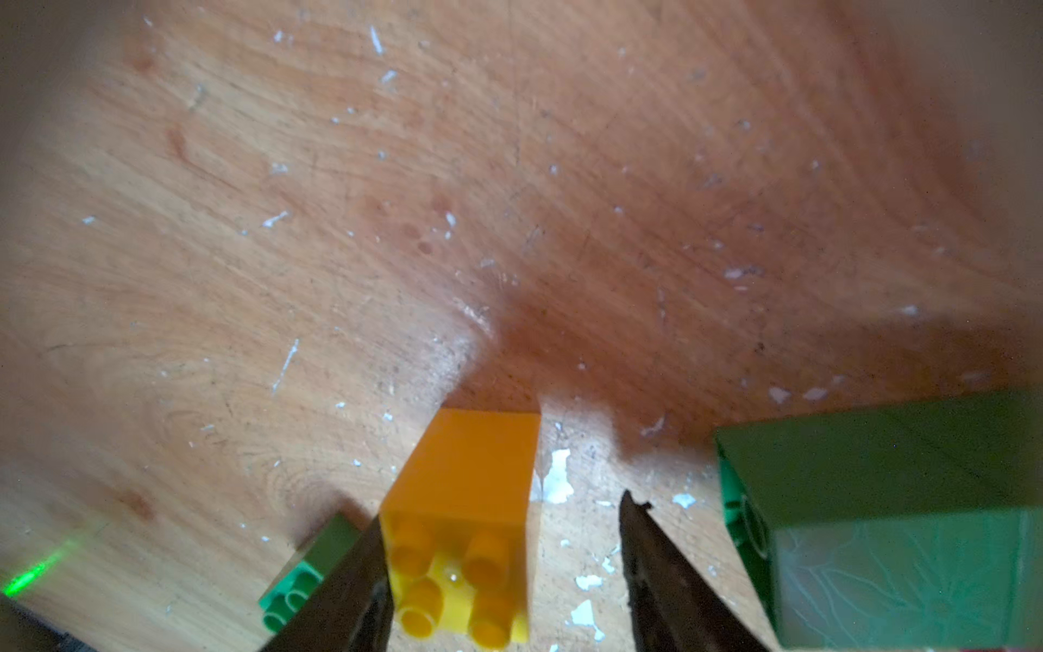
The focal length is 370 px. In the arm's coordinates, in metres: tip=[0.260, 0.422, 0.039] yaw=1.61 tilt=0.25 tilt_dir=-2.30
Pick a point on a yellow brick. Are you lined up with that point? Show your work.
Yellow brick: pixel (459, 542)
Where the gripper would land: (514, 528)
Error right in the picture ≈ -0.009 m
Error up in the picture ≈ 0.012 m (as if seen from straight overhead; perspective puts the point's pixel below the landing spot)
Picture right, in the arm's axes = (cos(yaw), sin(yaw)) = (cos(1.61), sin(1.61)) = (-0.039, 0.999)
Picture up, in the arm's axes = (-sin(yaw), cos(yaw)) = (-0.999, -0.039)
Move = error right × picture right + error up × picture up = -0.009 × (-0.039, 0.999) + 0.012 × (-0.999, -0.039) = (-0.012, -0.009) m
Goal = tip + move = (0.260, 0.422) + (-0.012, -0.009) = (0.248, 0.413) m
Distance to move = √((-0.012)² + (-0.009)²) = 0.015 m
Lined up (within 0.02 m)? 0.015 < 0.02, so yes
